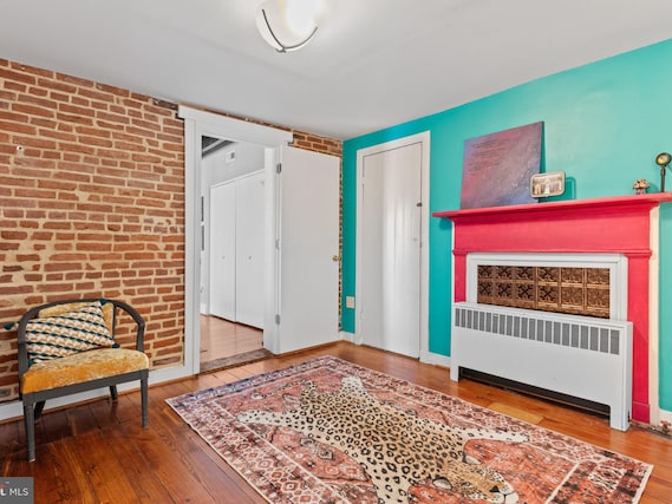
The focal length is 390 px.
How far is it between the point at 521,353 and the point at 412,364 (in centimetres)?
111

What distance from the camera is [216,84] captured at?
2.96 metres

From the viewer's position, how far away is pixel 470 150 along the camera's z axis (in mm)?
3405

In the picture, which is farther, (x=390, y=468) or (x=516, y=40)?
(x=516, y=40)

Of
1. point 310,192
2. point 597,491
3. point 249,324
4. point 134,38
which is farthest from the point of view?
point 249,324

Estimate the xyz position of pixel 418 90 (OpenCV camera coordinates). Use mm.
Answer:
(662, -1300, 3137)

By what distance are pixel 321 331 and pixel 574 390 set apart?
8.14 feet

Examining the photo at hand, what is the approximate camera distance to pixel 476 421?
2.52 m

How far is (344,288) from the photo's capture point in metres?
4.65

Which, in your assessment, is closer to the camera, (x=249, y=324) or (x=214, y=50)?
(x=214, y=50)

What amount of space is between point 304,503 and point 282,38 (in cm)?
229

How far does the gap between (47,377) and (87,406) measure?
0.77 meters

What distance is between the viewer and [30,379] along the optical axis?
2.09 metres

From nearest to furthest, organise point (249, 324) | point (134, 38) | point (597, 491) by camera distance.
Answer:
point (597, 491)
point (134, 38)
point (249, 324)

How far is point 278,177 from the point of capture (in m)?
4.01

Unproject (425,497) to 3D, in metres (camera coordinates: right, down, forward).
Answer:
(0.41, 1.12, 1.78)

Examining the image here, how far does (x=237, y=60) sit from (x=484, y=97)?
2.04 m

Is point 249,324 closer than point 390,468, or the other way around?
point 390,468

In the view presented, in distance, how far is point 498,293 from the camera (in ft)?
10.4

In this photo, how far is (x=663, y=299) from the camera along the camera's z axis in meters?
2.48

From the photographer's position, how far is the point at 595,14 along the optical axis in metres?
2.17

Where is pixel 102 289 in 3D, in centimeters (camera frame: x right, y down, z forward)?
(-177, 29, 291)

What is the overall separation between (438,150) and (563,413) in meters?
2.35
